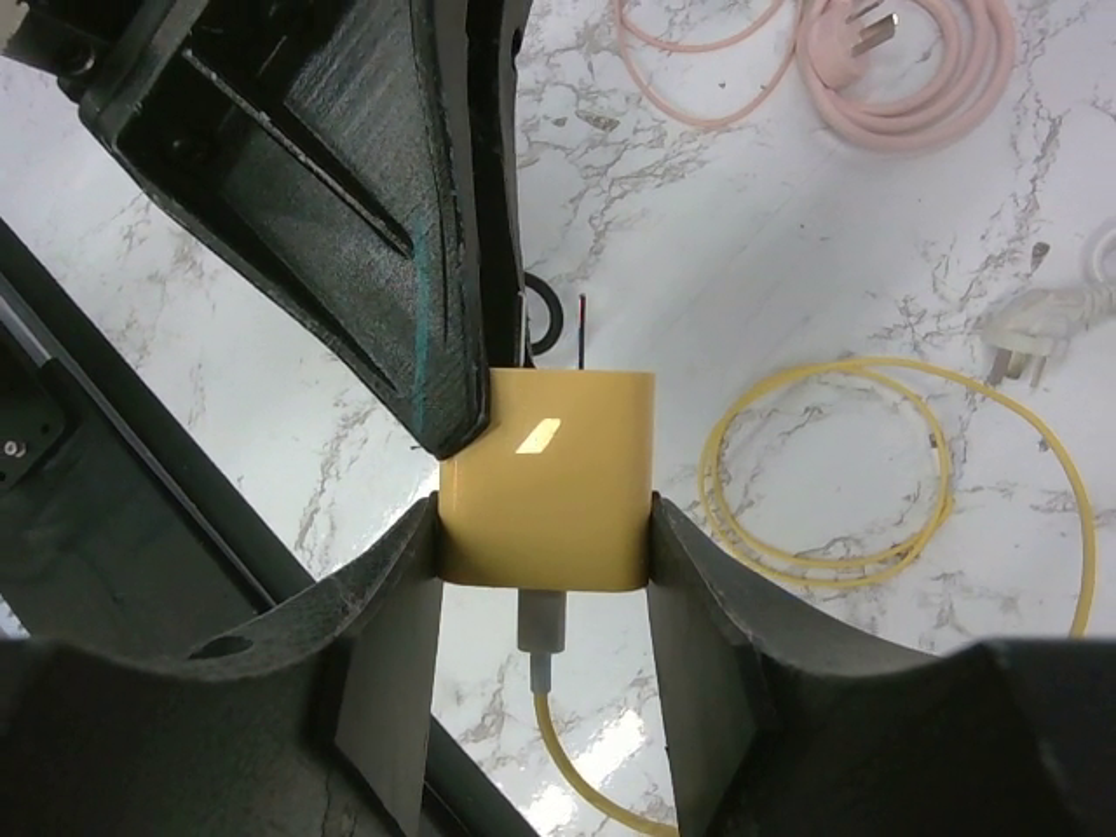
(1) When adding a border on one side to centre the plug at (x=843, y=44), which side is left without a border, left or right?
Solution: Left.
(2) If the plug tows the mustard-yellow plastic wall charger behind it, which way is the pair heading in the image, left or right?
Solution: Right.
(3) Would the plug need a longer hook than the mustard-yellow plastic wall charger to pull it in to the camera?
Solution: Yes.
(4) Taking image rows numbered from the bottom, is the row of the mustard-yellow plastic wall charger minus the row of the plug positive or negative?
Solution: Negative.
